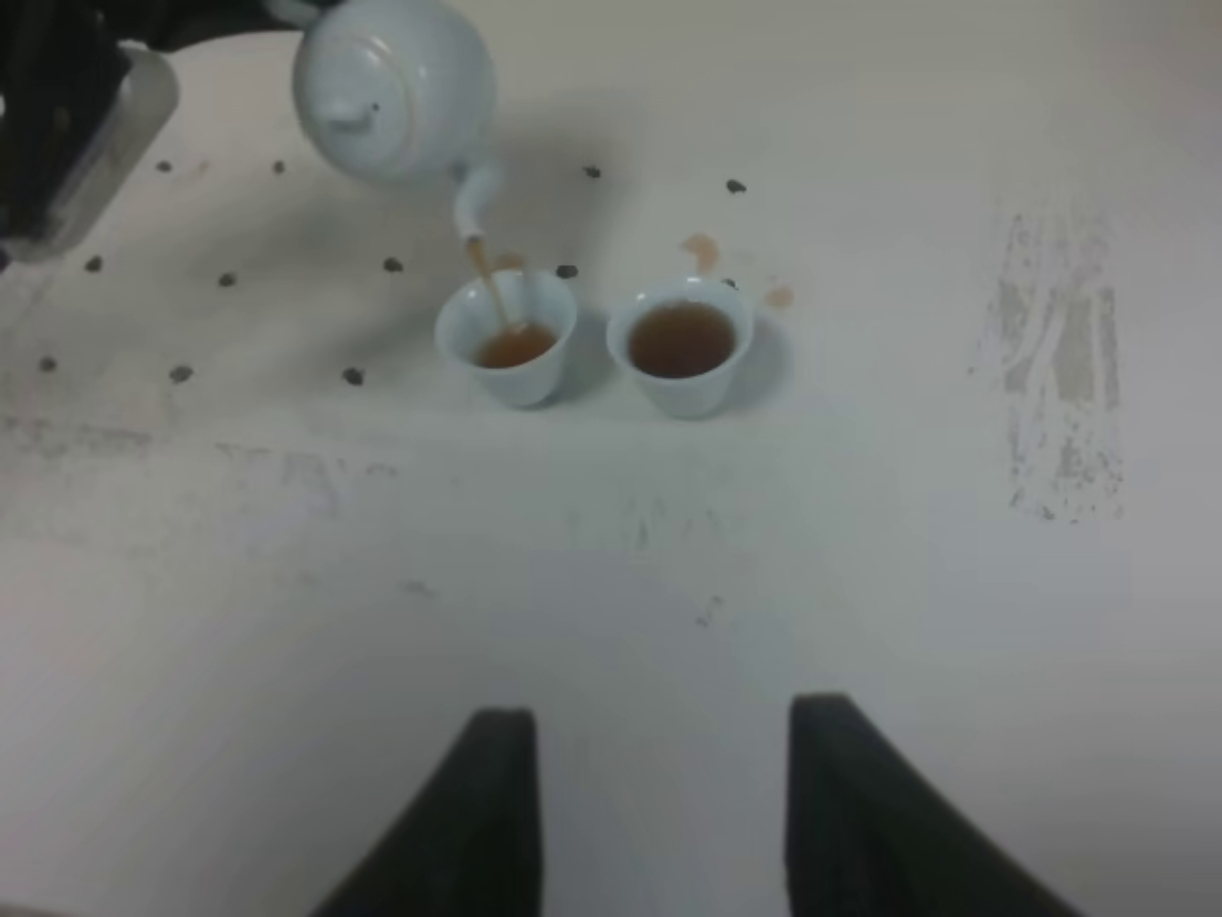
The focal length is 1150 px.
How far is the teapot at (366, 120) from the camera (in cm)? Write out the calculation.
Real span: about 6.7 cm
Endpoints: (298, 120), (491, 120)
Span in the image = 491 - 298 = 193 px
Distance = focal length * real span / span in the image = 1150 * 6.7 / 193 = 39.9 cm
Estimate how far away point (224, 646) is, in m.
0.438
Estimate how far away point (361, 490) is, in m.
0.477
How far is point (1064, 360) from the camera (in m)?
0.464
